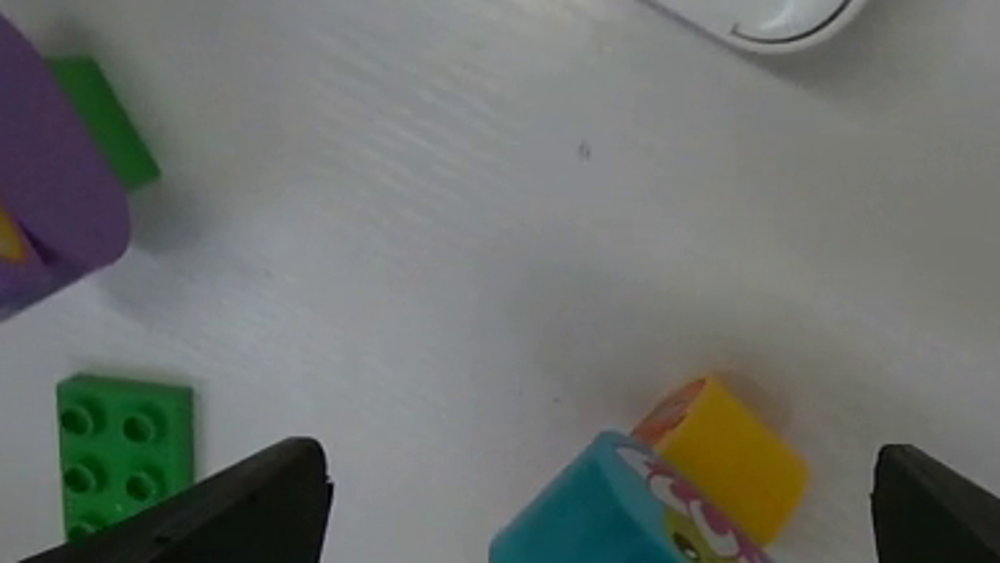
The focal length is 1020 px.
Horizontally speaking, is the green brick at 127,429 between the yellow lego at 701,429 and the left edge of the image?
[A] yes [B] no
A
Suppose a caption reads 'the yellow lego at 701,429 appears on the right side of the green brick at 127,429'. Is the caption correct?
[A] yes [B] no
A
